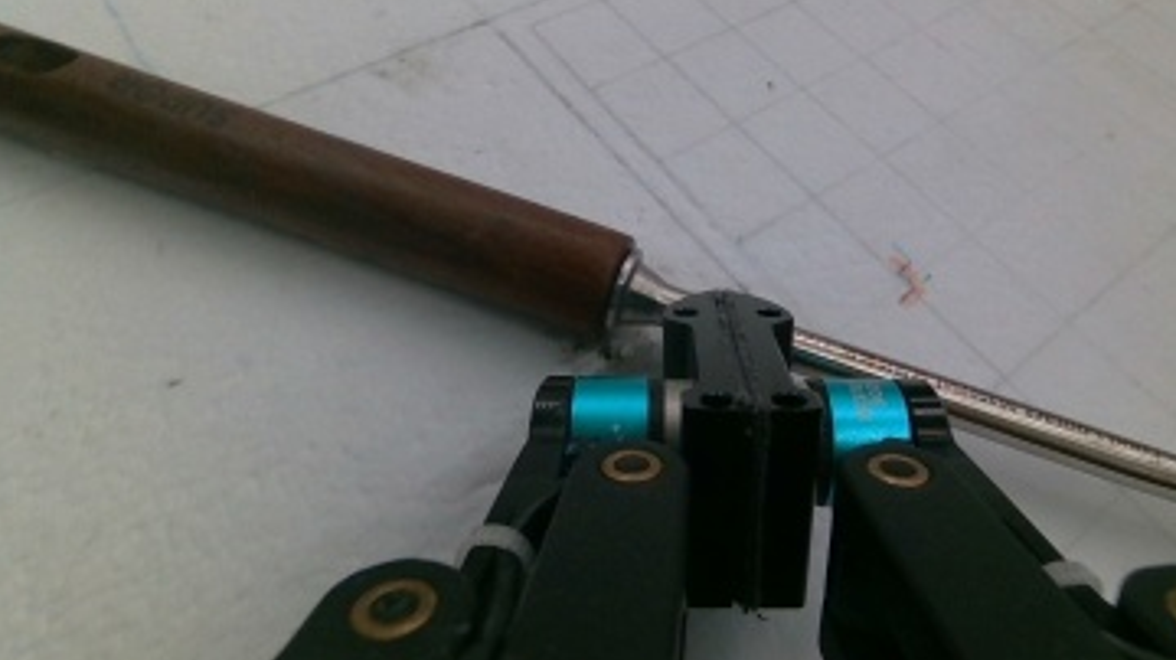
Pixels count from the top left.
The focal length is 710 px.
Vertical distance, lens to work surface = 105 millimeters.
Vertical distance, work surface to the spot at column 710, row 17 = 0 millimeters.
